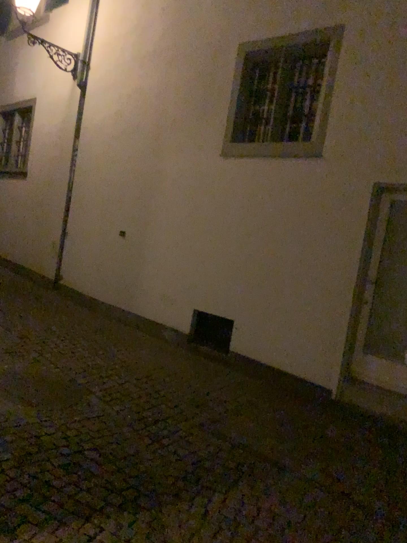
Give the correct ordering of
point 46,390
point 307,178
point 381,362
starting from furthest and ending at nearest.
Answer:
point 307,178
point 381,362
point 46,390

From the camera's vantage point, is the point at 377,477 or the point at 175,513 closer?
the point at 175,513

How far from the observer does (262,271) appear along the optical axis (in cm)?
482

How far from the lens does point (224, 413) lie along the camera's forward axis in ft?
12.7

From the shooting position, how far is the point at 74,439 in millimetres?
3129

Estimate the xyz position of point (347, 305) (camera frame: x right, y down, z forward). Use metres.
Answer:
(1.38, 0.38, 4.30)

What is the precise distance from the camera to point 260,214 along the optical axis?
4.86 metres

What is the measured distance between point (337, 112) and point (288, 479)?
3320 mm

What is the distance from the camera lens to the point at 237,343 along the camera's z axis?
500 cm

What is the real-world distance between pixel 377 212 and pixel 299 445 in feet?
7.19

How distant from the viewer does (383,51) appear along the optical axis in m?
4.14

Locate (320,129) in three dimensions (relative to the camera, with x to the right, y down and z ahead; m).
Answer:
(1.17, -1.35, 4.48)

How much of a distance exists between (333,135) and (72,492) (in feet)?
12.3

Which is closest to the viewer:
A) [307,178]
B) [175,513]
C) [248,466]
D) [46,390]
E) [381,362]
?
[175,513]

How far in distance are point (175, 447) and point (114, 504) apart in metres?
0.84

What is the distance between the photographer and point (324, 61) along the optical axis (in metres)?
4.60

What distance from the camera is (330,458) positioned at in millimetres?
3340

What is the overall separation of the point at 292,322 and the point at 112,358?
196cm

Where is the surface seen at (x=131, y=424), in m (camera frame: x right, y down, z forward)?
(-0.55, 1.23, 3.50)

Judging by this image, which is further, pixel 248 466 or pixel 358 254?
pixel 358 254

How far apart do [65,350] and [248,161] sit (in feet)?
9.39

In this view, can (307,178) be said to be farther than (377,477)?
Yes

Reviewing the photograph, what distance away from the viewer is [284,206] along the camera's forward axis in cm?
471
